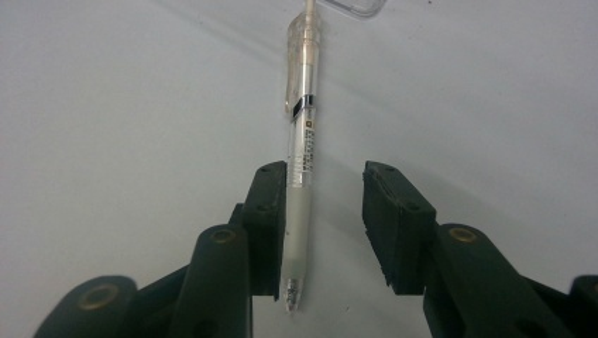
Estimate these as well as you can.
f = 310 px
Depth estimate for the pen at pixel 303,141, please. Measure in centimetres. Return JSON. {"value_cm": 14.5}
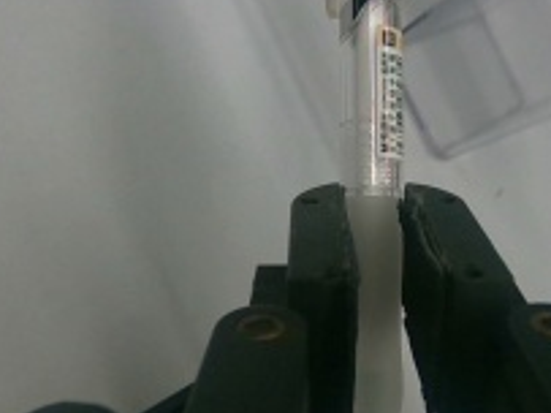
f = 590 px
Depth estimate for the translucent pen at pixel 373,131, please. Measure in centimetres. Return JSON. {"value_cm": 9.2}
